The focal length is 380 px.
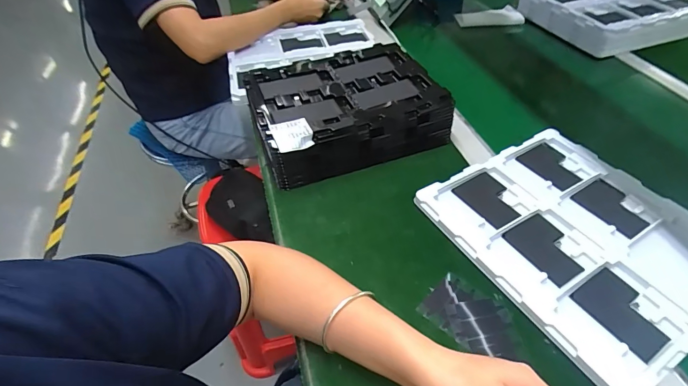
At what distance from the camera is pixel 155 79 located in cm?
103.5

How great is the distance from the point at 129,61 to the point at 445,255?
960 millimetres

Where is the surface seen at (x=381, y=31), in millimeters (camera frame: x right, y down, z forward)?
(97, -400, 947)

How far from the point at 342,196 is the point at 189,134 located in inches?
28.07

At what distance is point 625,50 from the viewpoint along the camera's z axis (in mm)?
781

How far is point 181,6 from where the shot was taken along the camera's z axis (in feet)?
2.601

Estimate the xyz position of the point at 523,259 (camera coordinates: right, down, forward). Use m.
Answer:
(0.215, 0.079, 0.427)

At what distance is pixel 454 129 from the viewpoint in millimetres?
609

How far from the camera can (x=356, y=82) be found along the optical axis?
25.00 inches

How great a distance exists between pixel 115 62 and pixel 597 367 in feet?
3.886

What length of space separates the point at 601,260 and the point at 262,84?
55.1 cm

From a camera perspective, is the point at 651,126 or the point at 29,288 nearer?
the point at 29,288

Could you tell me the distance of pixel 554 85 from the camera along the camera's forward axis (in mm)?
1156

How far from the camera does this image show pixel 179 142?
1082mm

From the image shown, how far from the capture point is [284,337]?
985 millimetres

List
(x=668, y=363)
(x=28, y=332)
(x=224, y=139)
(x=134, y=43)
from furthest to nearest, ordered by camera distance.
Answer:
1. (x=224, y=139)
2. (x=134, y=43)
3. (x=668, y=363)
4. (x=28, y=332)

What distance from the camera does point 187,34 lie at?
78.9 centimetres

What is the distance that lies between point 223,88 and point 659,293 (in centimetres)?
96.5

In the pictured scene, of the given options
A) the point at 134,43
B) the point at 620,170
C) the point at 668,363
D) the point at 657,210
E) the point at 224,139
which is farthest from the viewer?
the point at 224,139

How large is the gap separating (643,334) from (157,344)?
444mm

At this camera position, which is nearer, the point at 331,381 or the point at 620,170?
the point at 331,381

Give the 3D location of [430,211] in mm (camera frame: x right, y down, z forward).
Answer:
(115, 24, 489)
